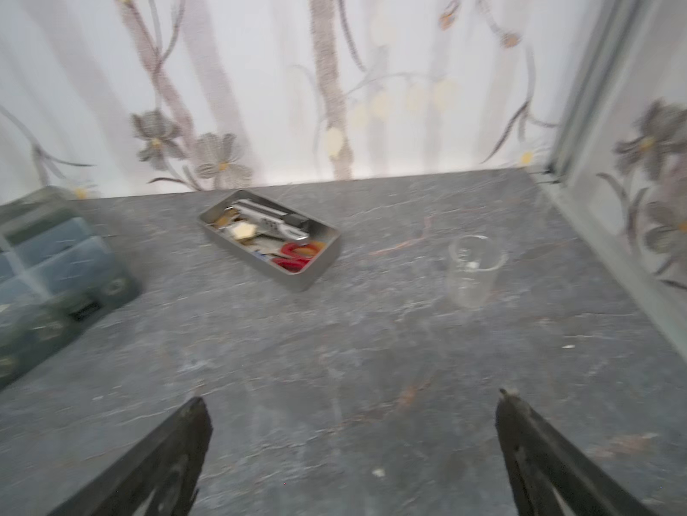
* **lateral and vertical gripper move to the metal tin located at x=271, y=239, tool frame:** 11 centimetres left, 9 centimetres down
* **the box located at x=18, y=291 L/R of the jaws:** left
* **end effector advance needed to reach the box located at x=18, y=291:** 20 centimetres
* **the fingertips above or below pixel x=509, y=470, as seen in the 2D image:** above
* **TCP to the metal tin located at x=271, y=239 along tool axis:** 31 centimetres
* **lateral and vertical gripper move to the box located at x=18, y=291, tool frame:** 35 centimetres left, 9 centimetres down
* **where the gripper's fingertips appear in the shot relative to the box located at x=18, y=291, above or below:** below
